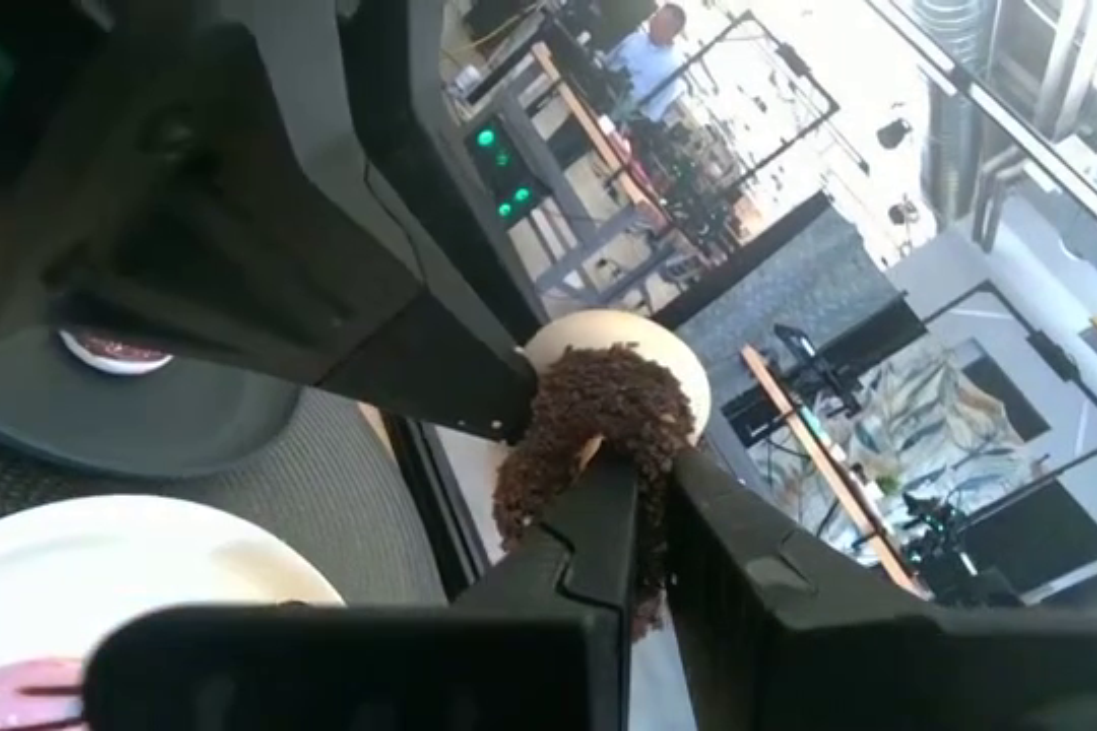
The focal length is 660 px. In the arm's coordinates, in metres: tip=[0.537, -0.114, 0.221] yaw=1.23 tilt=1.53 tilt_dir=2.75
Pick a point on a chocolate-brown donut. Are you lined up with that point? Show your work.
Chocolate-brown donut: pixel (600, 431)
Going straight down, the gripper lands at: (637, 477)
Gap right in the image ≈ -0.010 m
Gap up in the image ≈ 0.001 m
Image right, in the arm's axes = (cos(yaw), sin(yaw)) = (cos(1.23), sin(1.23)) = (0.334, 0.942)
Image up, in the arm's axes = (-sin(yaw), cos(yaw)) = (-0.942, 0.334)
Move = gap right × image right + gap up × image up = -0.010 × (0.334, 0.942) + 0.001 × (-0.942, 0.334) = (-0.004, -0.009) m
New position = tip + move = (0.537, -0.114) + (-0.004, -0.009) = (0.533, -0.123) m
Length of the move = √((-0.004)² + (-0.009)²) = 0.010 m
Lined up (within 0.02 m)? 0.010 < 0.02, so yes
